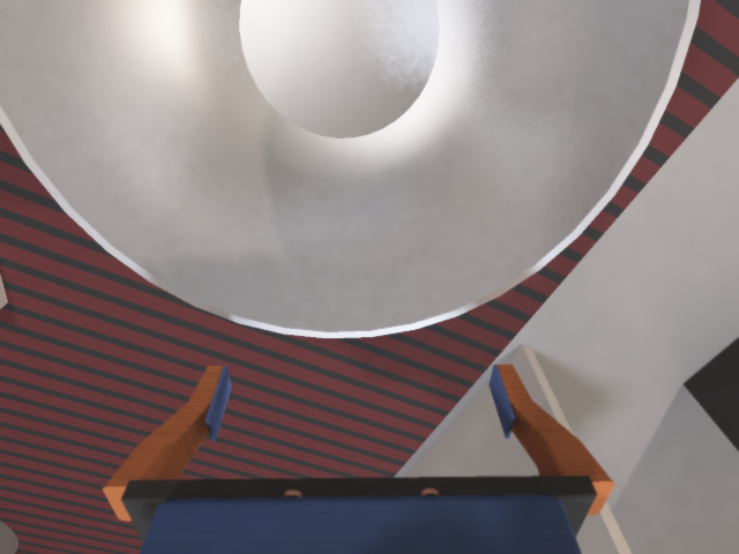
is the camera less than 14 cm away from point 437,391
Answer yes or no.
no
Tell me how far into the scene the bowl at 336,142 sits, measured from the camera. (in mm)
207 mm
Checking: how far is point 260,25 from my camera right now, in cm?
18 cm
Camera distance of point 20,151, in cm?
14 cm
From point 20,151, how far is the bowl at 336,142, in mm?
116 mm
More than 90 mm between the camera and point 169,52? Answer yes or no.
yes
